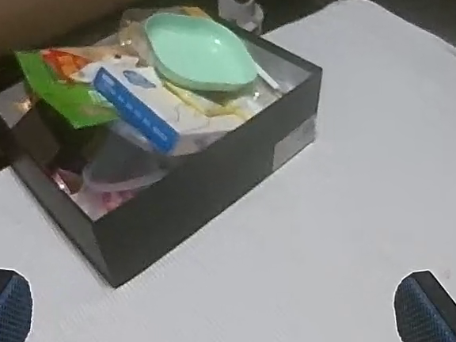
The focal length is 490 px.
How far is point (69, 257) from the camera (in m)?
0.520
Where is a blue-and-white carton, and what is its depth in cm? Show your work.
Location: (137, 101)
Edge pixels: (93, 85), (220, 136)
Span in the image = sqrt((220 - 93)**2 + (136 - 85)**2) = 137 px
Physical span ~ 13.8 cm
Depth = focal length * physical span / span in the image = 490 * 13.8 / 137 = 49.4 cm
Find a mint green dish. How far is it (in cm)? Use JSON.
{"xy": [195, 51], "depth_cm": 55.5}
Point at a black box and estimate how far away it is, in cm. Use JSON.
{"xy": [224, 174], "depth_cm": 52.5}
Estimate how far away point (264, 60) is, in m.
0.634
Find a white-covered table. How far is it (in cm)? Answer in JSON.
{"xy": [302, 320], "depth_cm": 46.2}
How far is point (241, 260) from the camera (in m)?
0.516
